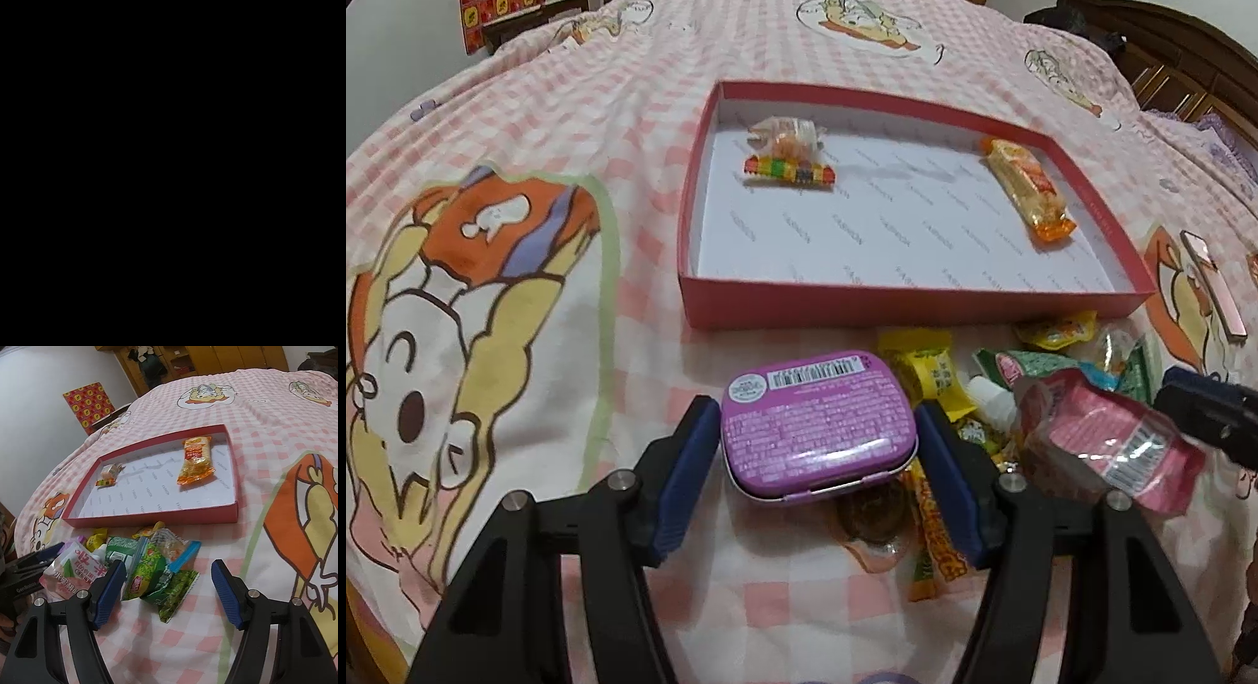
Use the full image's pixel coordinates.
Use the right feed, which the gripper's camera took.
Tell me how far it is between the red box @ [893, 310] and the purple tin @ [819, 425].
Options: 6.5 centimetres | 2.1 centimetres | 3.7 centimetres | 11.4 centimetres
6.5 centimetres
Verify: width of the purple tin @ [819, 425] > 10 centimetres?
Options: No | Yes
No
Tell me the distance from the viewpoint to the purple tin @ [819, 425].
Options: 2.4 centimetres | 10.6 centimetres | 5.0 centimetres
10.6 centimetres
